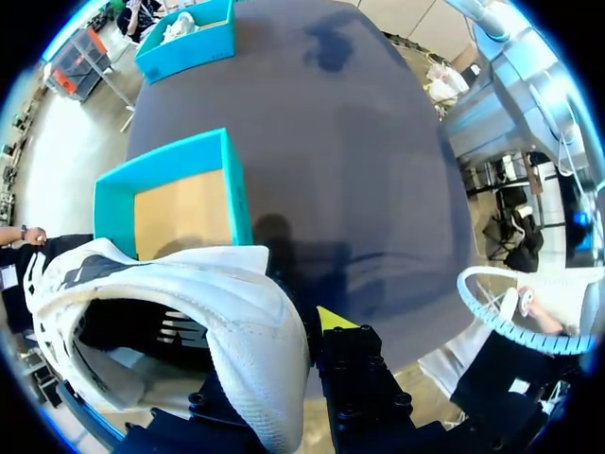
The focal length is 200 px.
How far into the scene is the point at (409, 342), counting from the camera? Report lengths in centimetres.
41.8
Estimate how far from the lens the point at (429, 114) is. Report lengths in centimetres.
47.5
What distance separates the point at (299, 126) from the camera? Report lengths in centimetres.
41.8
Of the point at (440, 254) and the point at (225, 235), which one is farther from the camera?
point at (440, 254)
What's the camera's distance to the point at (350, 100)? Report lengths in centimetres.
44.1
Looking at this photo, what's the depth of the point at (160, 157)? Report lengths in centimetres.
25.9
What is the direct line distance between the point at (225, 235) and the point at (409, 342)? Report lengths in centimetres.
53.1
